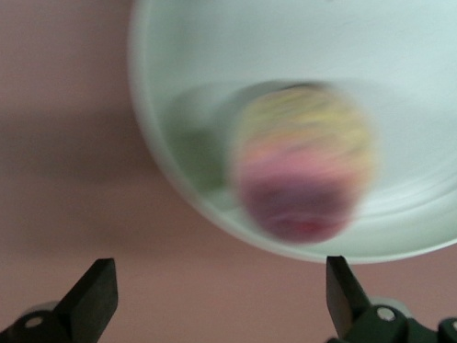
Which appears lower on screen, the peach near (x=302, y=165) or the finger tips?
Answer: The finger tips
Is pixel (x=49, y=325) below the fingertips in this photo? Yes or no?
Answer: Yes
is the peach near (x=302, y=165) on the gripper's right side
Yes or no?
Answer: Yes
